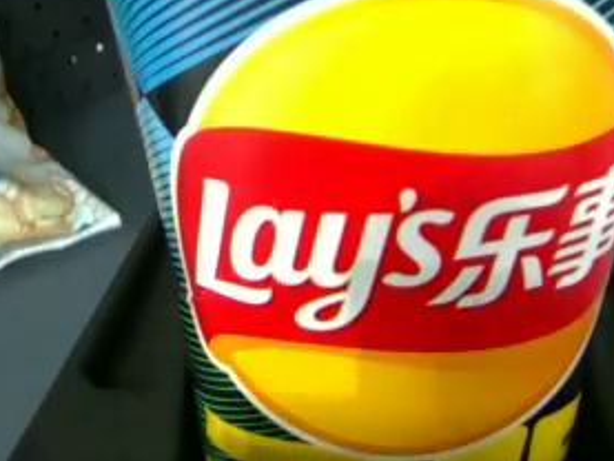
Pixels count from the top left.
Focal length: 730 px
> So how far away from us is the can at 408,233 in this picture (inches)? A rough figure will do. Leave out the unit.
2
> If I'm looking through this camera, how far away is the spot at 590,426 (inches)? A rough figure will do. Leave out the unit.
3
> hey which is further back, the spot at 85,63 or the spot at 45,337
spot at 85,63
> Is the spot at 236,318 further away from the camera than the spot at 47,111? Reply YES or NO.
NO
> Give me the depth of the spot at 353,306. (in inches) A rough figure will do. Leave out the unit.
2
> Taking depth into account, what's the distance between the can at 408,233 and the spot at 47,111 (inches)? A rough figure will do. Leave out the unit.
21
